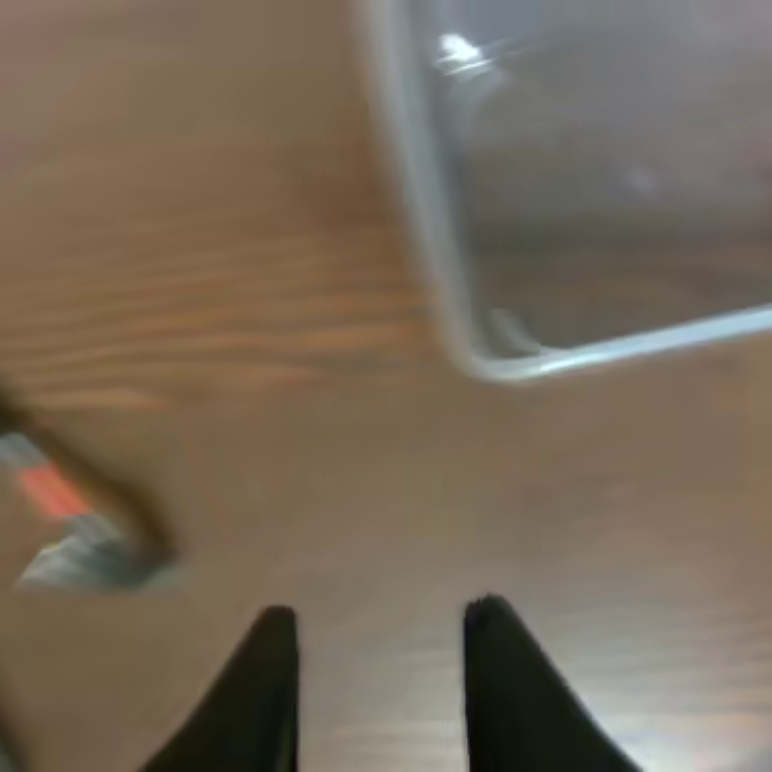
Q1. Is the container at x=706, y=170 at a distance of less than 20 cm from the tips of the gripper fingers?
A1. No.

